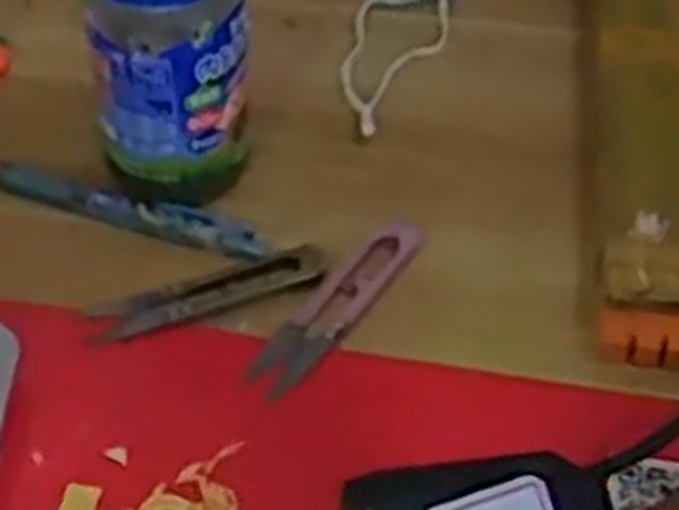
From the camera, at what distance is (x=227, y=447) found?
19.69 inches

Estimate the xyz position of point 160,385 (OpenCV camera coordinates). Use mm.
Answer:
(-68, 50, 516)

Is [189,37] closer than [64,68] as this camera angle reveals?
Yes

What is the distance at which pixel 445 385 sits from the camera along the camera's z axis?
527 millimetres

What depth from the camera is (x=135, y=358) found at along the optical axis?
1.732ft

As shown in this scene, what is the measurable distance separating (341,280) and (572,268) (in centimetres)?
9.6

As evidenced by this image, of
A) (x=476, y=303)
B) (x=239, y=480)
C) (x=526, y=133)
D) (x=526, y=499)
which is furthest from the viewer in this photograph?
(x=526, y=133)

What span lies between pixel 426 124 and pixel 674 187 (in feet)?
0.374

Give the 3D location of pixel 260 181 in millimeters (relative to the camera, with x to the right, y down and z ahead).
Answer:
(-35, -32, 596)

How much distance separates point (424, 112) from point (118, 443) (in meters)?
0.221

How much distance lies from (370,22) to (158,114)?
172mm

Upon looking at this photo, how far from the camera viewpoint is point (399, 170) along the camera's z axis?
1.979 ft

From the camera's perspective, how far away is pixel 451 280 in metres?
0.557

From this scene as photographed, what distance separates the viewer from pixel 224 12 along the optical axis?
518 millimetres

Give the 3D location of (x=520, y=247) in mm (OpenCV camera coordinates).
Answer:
(77, -3, 574)

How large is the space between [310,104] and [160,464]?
21.2cm

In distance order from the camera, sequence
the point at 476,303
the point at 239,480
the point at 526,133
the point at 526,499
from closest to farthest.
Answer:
1. the point at 526,499
2. the point at 239,480
3. the point at 476,303
4. the point at 526,133

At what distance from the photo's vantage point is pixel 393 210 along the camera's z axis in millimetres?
579

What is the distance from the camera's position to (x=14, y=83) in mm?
640

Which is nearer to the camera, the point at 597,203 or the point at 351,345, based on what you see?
the point at 351,345

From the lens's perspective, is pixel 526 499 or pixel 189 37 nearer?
pixel 526 499

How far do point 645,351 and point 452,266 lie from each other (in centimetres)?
8.5

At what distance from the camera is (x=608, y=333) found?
20.90 inches
